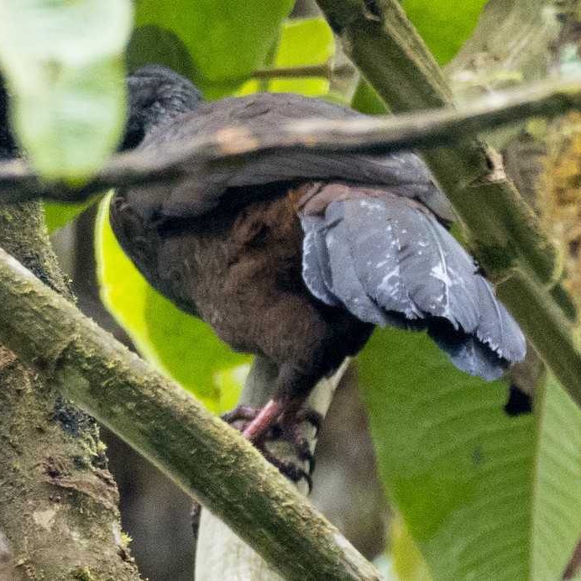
Q: Depth reading at the andean guan?
A: 133 cm
